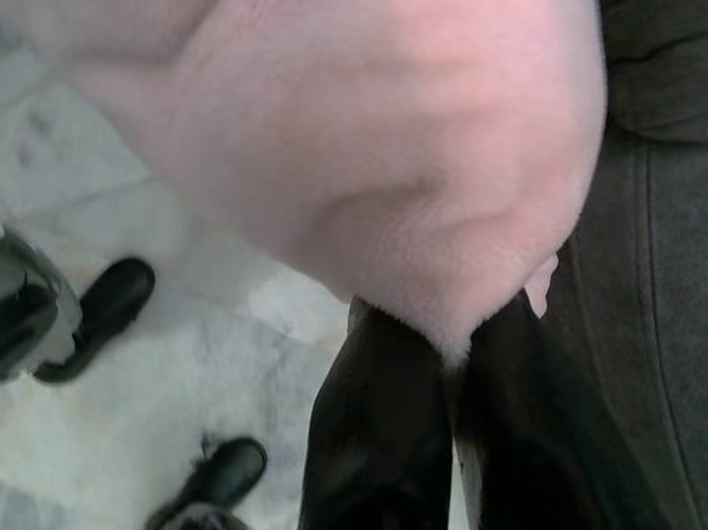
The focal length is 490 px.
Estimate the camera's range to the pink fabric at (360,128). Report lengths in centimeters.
6.1
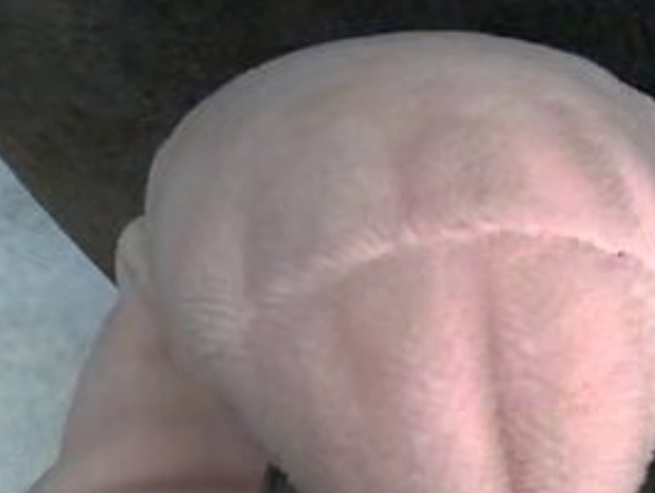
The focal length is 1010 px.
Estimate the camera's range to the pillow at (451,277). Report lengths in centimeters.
5.9
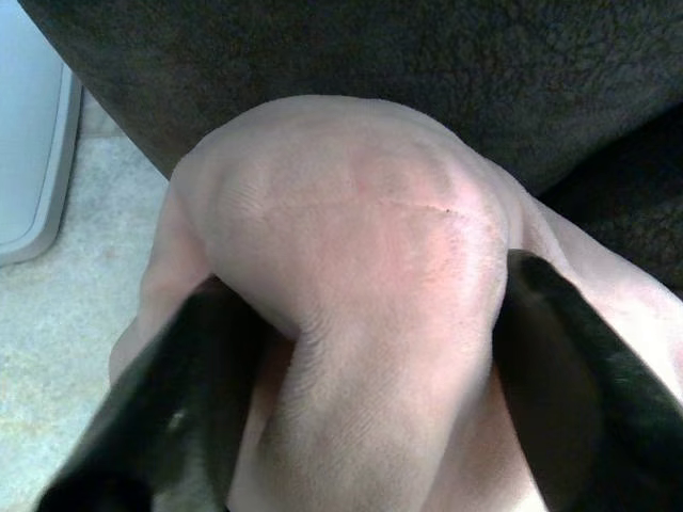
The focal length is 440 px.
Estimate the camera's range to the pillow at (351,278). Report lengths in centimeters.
6.3
